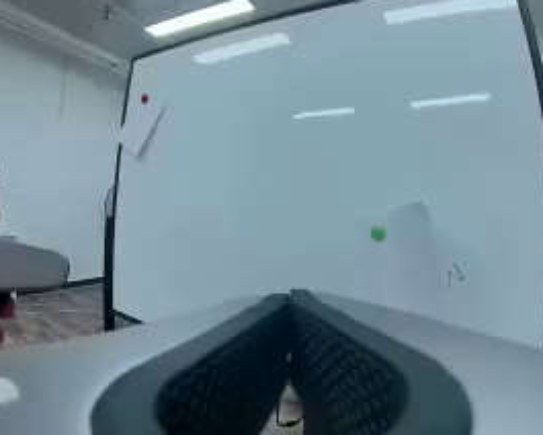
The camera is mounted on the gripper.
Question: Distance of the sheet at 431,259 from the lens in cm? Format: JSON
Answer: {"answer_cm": 56.0}

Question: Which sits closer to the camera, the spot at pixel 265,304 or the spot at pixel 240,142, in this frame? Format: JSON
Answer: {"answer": "spot at pixel 265,304"}

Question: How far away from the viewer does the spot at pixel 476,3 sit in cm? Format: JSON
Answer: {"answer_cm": 46.7}

